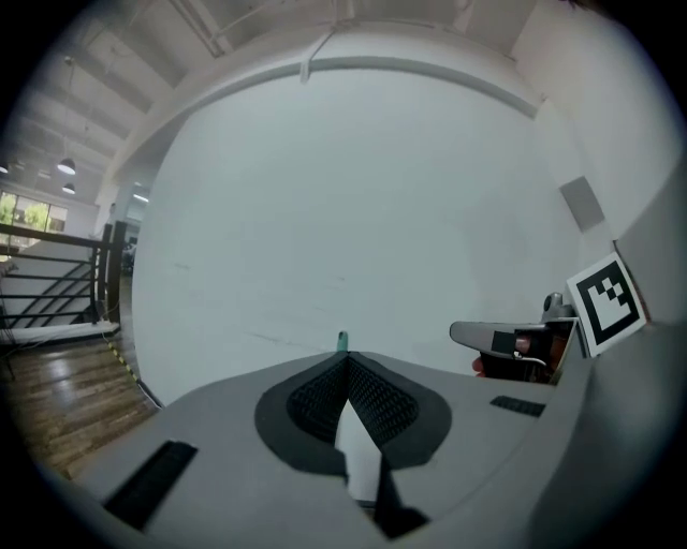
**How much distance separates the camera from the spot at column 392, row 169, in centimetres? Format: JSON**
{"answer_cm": 41.1}

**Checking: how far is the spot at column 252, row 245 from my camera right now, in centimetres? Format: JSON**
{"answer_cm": 44.6}

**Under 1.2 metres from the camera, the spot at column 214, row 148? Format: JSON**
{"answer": true}

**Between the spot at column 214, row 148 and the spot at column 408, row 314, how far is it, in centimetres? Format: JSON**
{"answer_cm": 102.7}

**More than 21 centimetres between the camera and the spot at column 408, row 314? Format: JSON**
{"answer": true}

